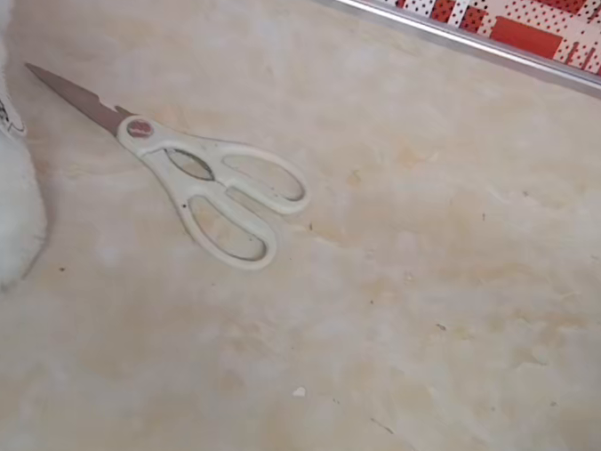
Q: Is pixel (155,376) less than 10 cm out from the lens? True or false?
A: false
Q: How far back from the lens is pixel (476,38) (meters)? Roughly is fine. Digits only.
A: 0.55
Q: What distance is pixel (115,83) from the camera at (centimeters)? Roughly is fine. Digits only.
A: 40
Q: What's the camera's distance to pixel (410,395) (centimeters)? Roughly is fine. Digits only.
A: 33
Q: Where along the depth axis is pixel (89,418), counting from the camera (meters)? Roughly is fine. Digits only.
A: 0.29
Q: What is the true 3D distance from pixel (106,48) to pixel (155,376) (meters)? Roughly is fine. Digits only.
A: 0.22
